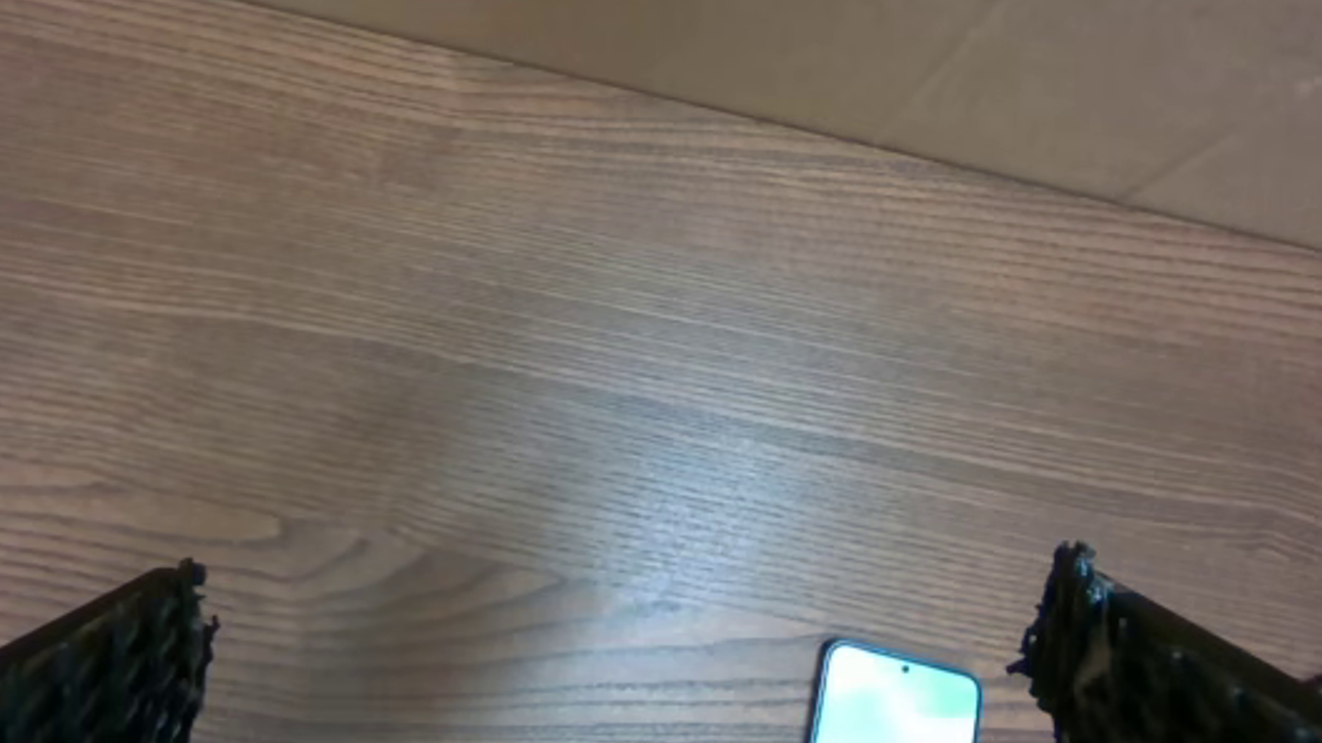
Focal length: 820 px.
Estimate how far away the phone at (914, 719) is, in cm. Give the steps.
Actual size ~ 7.5 cm
Endpoints: (815, 707), (974, 727)
Apparent size = sqrt((974 - 815)**2 + (727 - 707)**2) = 160 px
Distance from the camera = focal length * actual size / apparent size = 820 * 7.5 / 160 = 38.4 cm
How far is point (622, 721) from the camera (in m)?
0.366
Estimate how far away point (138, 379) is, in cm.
38.1
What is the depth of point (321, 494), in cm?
37.7
